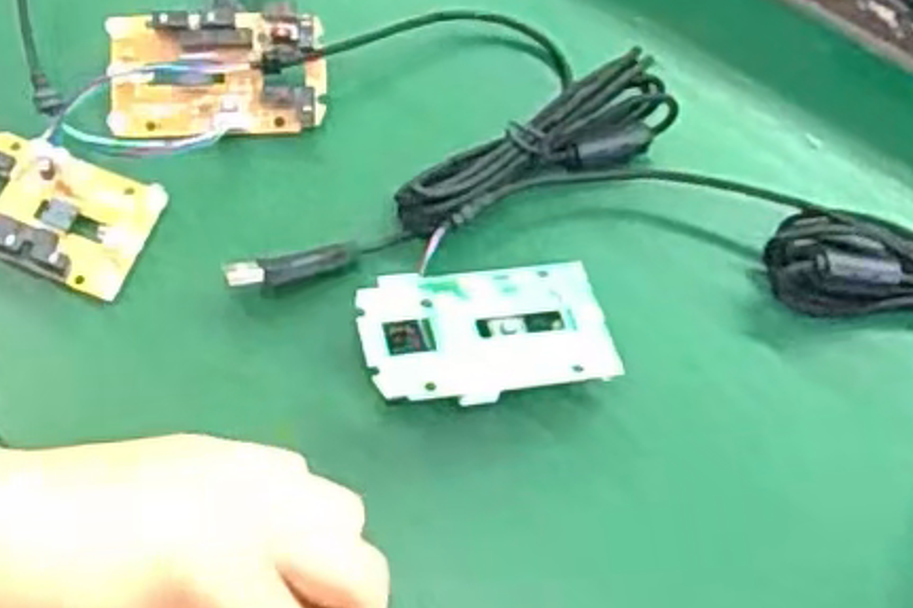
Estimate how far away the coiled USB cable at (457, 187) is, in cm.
41.8
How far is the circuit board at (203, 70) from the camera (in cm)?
44.1
